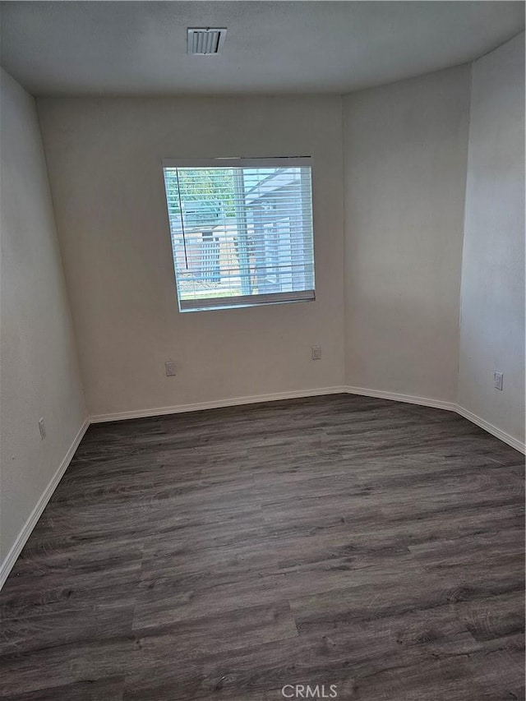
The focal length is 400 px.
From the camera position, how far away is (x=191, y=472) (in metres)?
2.64

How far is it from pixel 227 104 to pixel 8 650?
3.43 meters

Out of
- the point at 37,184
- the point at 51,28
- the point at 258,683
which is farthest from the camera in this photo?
the point at 37,184

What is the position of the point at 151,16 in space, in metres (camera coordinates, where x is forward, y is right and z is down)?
(1.86, -0.51, -1.54)

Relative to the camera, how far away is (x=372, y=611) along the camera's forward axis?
158 cm

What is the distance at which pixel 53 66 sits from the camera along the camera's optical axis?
2.30 metres

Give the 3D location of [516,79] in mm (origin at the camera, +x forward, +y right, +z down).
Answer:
(2350, 1472, -1575)

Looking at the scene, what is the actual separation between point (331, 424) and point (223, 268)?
1.54 metres

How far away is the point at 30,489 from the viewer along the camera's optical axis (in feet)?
7.23

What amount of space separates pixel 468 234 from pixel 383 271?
2.23ft

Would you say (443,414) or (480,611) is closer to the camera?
(480,611)

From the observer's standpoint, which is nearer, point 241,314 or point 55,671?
point 55,671

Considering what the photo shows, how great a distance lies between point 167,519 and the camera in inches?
86.2

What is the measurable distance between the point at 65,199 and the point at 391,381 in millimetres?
3006

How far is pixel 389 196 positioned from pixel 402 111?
58cm

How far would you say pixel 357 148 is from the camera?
3227 millimetres

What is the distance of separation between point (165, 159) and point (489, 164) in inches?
89.6

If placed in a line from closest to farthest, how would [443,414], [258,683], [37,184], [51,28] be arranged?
[258,683]
[51,28]
[37,184]
[443,414]

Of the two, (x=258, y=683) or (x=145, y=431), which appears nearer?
(x=258, y=683)

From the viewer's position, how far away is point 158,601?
169 cm

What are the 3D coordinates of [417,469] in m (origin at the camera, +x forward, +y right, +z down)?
(2.50, 0.96, 0.74)

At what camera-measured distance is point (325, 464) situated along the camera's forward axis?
8.59ft

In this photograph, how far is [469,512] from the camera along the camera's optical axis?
2.09 meters
